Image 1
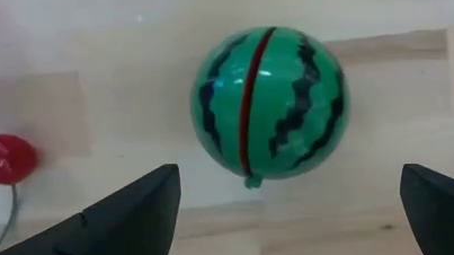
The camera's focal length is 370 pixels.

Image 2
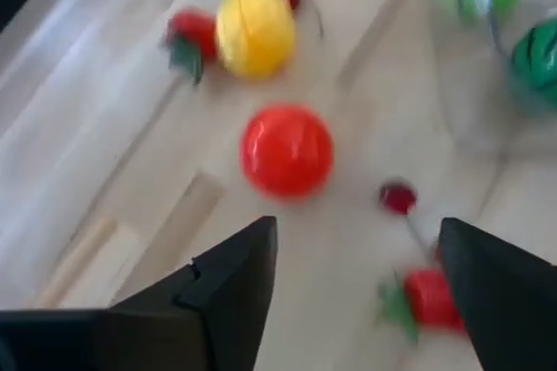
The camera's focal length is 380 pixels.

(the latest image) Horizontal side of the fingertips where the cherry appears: right
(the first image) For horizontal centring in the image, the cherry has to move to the right.
